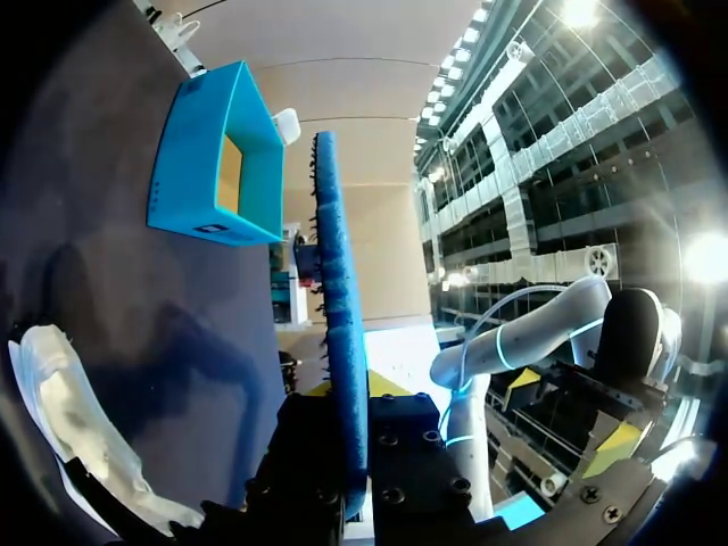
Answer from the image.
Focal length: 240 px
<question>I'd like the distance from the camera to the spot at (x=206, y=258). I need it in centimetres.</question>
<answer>44.8</answer>
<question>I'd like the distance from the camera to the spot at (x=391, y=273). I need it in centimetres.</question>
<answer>241.3</answer>
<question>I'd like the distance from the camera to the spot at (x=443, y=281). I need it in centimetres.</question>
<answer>771.4</answer>
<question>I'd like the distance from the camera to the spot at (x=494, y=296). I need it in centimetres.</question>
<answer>588.5</answer>
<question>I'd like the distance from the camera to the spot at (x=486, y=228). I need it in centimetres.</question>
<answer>587.5</answer>
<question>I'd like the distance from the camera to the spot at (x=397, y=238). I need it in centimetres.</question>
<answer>249.8</answer>
